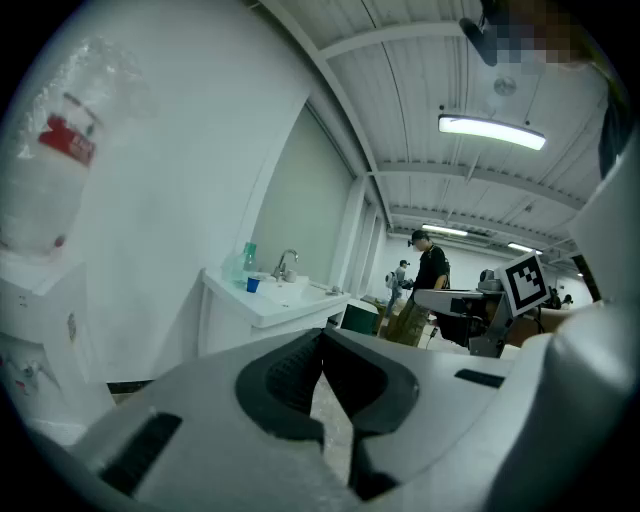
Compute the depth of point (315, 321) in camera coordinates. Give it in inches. Approximately 33.4 inches
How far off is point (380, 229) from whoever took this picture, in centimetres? Approximately 406.4 centimetres
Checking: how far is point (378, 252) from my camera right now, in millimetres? Approximately 4237 millimetres
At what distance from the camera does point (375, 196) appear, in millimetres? Approximately 3211 millimetres
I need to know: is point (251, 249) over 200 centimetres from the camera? No
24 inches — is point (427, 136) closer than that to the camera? No
